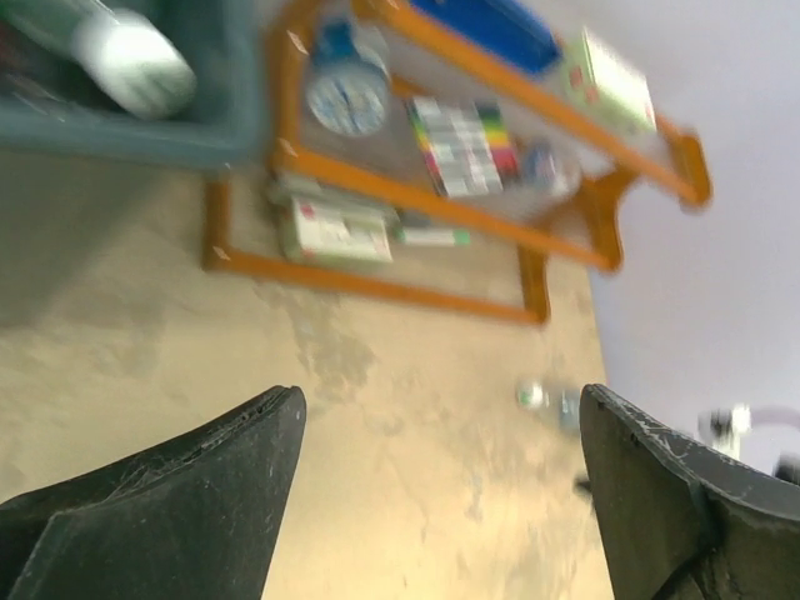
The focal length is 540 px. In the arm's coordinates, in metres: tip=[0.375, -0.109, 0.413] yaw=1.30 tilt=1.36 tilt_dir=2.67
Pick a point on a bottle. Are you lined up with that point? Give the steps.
Bottle: pixel (108, 38)
Spot straight below the gripper: (103, 497)
Offset right in the picture ≈ -0.097 m
Offset up in the picture ≈ 0.129 m
Picture right, in the arm's axes = (cos(yaw), sin(yaw)) = (cos(1.30), sin(1.30)) = (0.267, 0.964)
Picture up, in the arm's axes = (-sin(yaw), cos(yaw)) = (-0.964, 0.267)
Move = offset right · picture right + offset up · picture up = -0.097 · (0.267, 0.964) + 0.129 · (-0.964, 0.267) = (-0.150, -0.059) m
Goal = tip + move = (0.375, -0.109) + (-0.150, -0.059) = (0.225, -0.168) m
Length of the move = √((-0.150)² + (-0.059)²) = 0.161 m
Lined up (within 0.02 m)? 0.161 ≥ 0.02, so no
